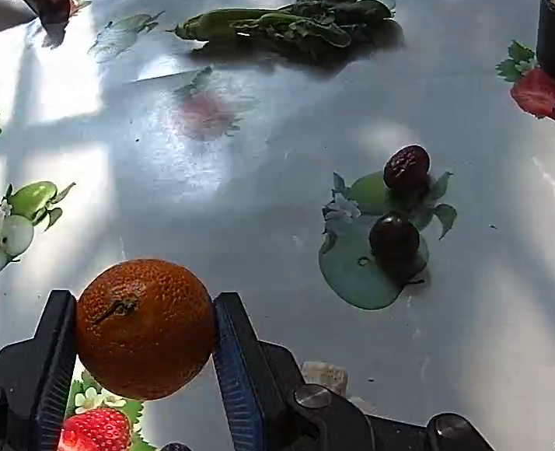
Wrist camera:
900mm: is the point at (15,68) farther than that from the camera?
=> nope
How far off is the point at (195,152) from whoever took this picture? Measure in millimeters.
=> around 332mm
Is the point at (109,288) nearer the camera than the point at (169,191), or is it the reverse?
=> the point at (109,288)
Could you estimate how far the point at (141,411) is from the camera? Measure in millimeters.
=> around 227mm
For this image, determine the depth of the point at (131,279). Measure in millimeters.
=> around 111mm
dist the point at (169,191) to the point at (95,259)? Measure in millimeters.
=> around 67mm
Estimate the true distance between the point at (141,411) and the point at (195,152). Measure in millimeters.
=> around 182mm
